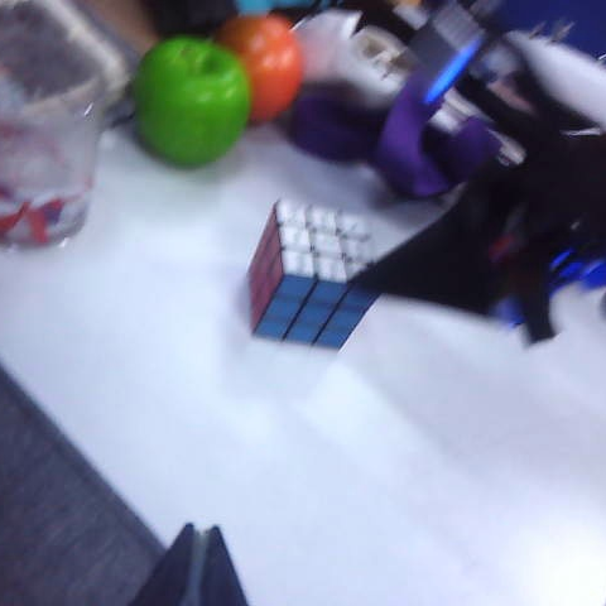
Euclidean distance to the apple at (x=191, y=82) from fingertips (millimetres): 315
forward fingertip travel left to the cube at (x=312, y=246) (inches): 8
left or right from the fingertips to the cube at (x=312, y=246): right
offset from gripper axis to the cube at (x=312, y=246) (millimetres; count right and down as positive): (36, 40)
